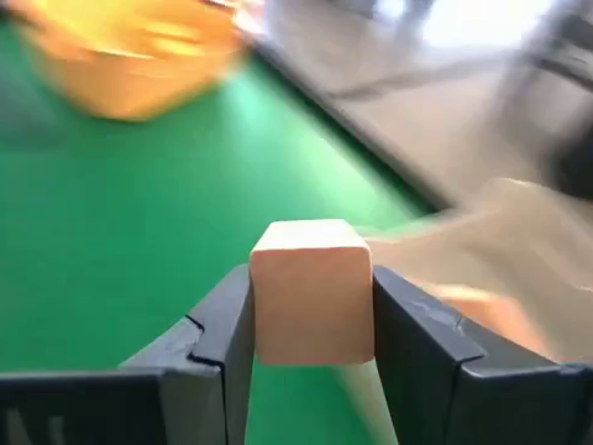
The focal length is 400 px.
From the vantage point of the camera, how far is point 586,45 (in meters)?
2.356

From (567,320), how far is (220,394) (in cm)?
33.9

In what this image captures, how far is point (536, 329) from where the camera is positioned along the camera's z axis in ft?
1.044

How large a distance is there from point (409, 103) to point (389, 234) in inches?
82.82

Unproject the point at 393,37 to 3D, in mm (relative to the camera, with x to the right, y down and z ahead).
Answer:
(689, -1317, 2851)

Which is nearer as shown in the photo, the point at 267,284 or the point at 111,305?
the point at 267,284

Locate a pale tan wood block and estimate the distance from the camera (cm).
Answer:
[310, 291], 9.5 cm

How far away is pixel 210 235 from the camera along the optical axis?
0.315 metres

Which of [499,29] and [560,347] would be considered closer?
[560,347]

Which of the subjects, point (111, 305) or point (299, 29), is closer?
point (111, 305)

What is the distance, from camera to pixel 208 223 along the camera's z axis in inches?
12.71

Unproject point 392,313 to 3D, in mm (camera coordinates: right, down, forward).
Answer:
(20, 19, 84)

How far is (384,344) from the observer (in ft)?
0.292

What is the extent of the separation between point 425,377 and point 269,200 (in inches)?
11.51

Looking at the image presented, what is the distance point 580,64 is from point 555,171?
0.916 metres

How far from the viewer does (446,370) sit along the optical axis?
0.208 ft

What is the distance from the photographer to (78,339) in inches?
9.40

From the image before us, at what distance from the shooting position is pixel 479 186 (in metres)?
1.895
